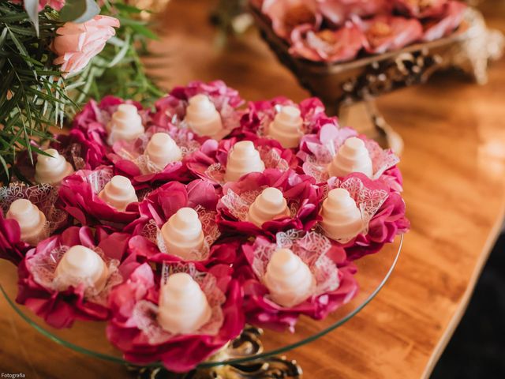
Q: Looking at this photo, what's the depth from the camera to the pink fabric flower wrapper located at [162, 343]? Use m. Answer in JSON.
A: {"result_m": 0.518}
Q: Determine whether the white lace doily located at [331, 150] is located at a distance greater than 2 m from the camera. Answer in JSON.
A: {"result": false}
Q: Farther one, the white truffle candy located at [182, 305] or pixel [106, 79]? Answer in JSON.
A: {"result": "pixel [106, 79]"}
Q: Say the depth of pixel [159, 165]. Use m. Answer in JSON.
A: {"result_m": 0.640}
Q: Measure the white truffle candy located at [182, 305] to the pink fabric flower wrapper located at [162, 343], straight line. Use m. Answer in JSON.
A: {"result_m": 0.026}
